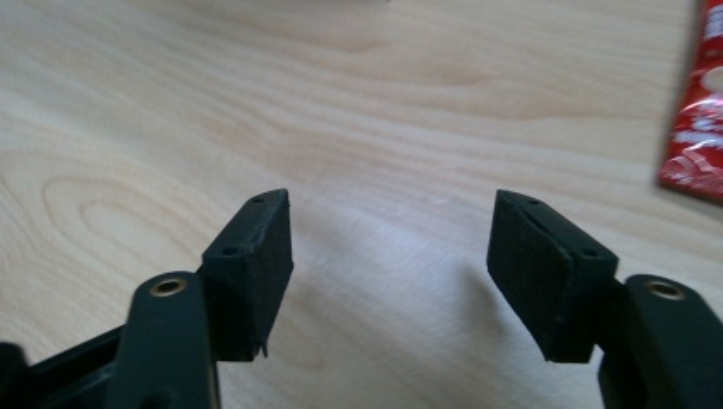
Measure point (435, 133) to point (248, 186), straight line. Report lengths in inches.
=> 3 inches.
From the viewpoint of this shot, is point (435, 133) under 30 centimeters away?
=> Yep.
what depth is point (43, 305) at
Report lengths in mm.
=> 116 millimeters.
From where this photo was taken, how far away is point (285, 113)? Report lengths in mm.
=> 153 millimeters.
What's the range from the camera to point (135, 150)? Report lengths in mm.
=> 147 millimeters.
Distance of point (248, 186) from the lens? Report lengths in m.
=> 0.14 meters.
